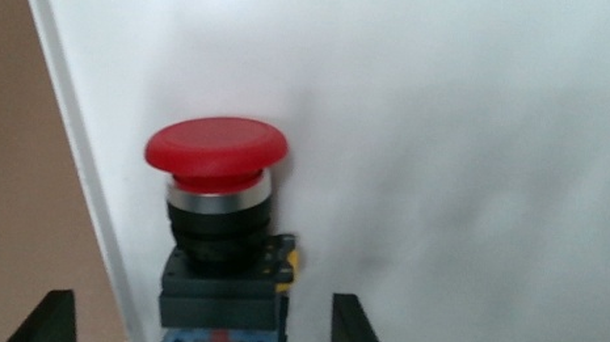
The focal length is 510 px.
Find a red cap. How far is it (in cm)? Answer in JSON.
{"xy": [215, 155], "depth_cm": 18.0}
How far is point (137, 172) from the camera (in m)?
0.244
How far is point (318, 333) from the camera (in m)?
0.236
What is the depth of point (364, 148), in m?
0.208
